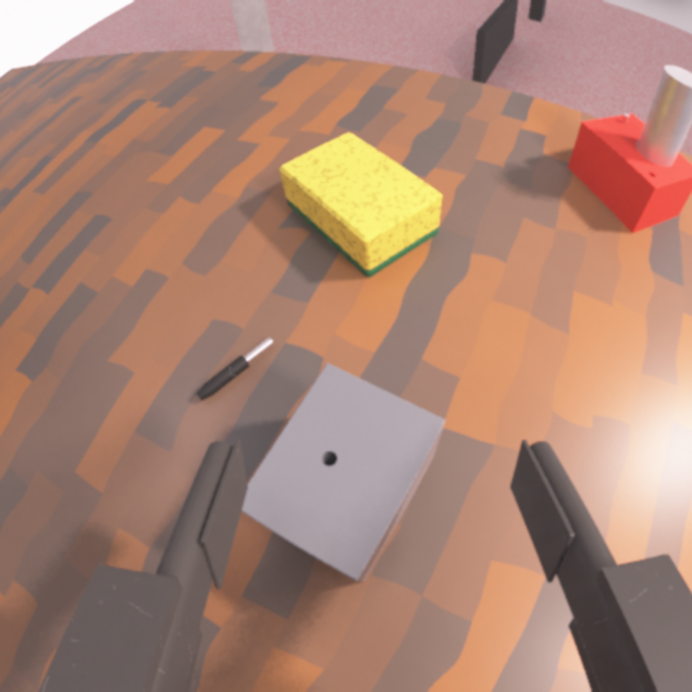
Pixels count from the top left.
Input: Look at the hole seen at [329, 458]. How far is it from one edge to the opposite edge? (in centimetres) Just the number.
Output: 0.6
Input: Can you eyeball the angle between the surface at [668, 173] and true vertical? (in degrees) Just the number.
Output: 88
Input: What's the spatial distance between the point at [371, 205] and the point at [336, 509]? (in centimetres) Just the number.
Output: 16.5
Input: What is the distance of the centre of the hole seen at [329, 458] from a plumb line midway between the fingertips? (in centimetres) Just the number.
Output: 2.1
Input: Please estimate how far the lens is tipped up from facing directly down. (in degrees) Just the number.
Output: 30
